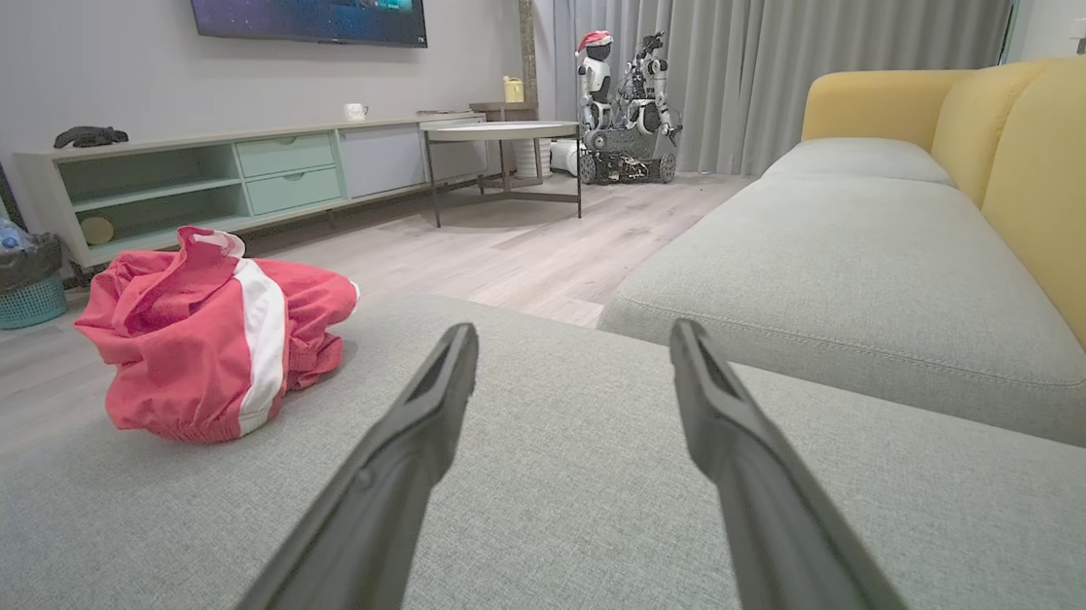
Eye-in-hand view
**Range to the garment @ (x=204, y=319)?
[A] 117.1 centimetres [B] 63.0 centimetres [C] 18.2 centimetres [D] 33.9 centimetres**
D

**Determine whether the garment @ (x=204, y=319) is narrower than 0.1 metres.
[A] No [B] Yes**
A

